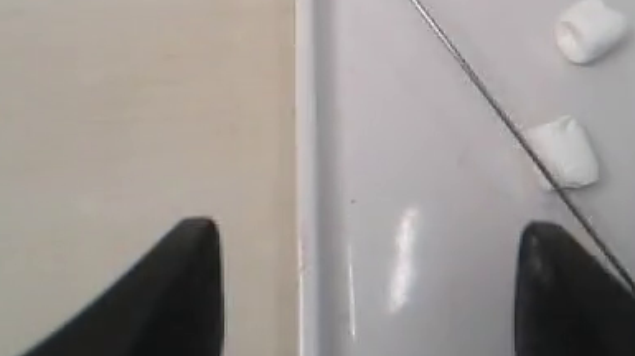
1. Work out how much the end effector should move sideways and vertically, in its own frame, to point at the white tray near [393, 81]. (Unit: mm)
Right: 9 mm, then down: 45 mm
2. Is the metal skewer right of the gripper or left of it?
Right
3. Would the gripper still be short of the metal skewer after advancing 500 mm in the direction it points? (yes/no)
No
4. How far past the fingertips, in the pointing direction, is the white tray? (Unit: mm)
~189 mm
